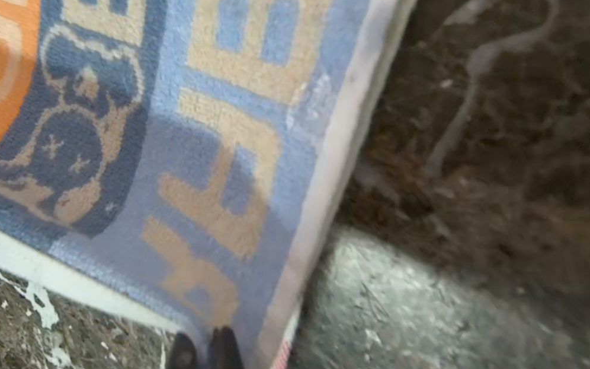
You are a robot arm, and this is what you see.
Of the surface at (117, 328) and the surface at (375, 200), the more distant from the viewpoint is the surface at (117, 328).
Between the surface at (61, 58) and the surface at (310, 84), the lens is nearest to the surface at (310, 84).
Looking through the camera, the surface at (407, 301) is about 0.126 meters away.
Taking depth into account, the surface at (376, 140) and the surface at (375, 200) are 0.016 meters apart.
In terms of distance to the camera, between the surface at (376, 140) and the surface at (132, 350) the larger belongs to the surface at (132, 350).
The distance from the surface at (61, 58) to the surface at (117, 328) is 0.121 meters.
